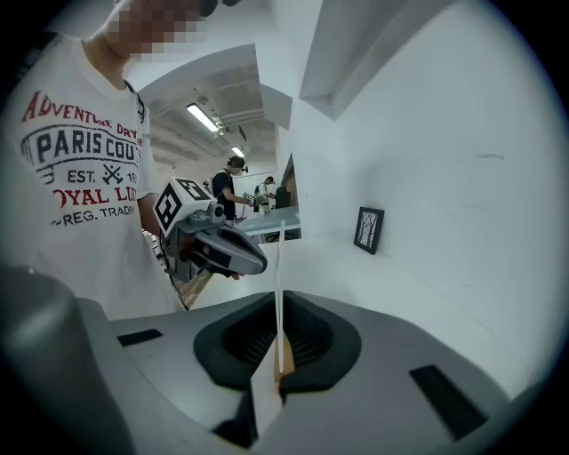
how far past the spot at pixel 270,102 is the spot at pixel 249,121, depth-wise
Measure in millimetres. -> 1871 millimetres.
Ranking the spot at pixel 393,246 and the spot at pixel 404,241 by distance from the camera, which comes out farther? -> The spot at pixel 393,246.
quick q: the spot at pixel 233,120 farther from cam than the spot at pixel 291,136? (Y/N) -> Y.
